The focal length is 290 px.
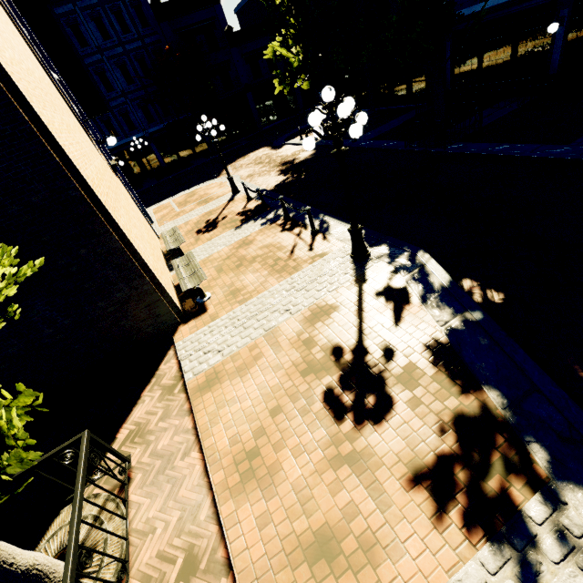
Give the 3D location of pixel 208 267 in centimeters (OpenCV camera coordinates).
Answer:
(-276, -80, 966)

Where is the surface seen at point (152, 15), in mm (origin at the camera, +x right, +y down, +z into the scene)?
(-11289, -22392, 23688)

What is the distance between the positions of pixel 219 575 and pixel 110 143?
13415 millimetres

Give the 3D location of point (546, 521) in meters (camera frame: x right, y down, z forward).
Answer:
(2.53, 2.28, 2.89)

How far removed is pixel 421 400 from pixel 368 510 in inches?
62.9

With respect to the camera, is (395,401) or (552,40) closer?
(395,401)

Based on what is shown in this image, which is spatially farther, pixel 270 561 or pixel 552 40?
pixel 552 40

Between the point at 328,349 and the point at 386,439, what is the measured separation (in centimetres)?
186

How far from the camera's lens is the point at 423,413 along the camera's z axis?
4.06 m

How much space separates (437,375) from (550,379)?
1.34 metres

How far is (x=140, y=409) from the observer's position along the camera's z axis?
5895 millimetres

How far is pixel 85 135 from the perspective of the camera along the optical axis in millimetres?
9438

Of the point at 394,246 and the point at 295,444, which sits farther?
the point at 394,246

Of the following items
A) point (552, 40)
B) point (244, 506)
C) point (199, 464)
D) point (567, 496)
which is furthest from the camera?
point (552, 40)

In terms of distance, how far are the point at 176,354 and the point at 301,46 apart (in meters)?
18.6

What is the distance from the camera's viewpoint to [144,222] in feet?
37.8

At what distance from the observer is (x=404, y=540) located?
313cm

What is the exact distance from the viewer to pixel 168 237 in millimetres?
11508

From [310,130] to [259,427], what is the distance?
5.29 metres

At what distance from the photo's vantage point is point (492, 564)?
9.14 feet

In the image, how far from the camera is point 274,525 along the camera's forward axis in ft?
11.8

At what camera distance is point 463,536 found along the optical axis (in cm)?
301

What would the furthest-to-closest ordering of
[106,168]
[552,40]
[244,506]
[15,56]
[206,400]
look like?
1. [552,40]
2. [106,168]
3. [15,56]
4. [206,400]
5. [244,506]
